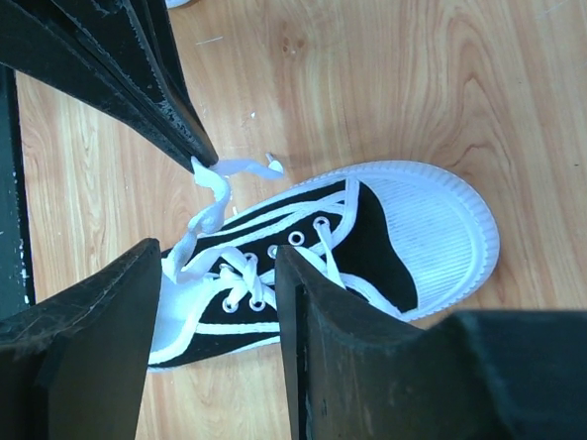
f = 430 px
Looking at the image, how far left or right of the fingertips is the shoe at pixel (384, 221) in cm?
=> 8.6 centimetres to the right.
How far does the hand have to reach forward to get level with the shoe at pixel (384, 221) in cm?
=> 5.4 centimetres.
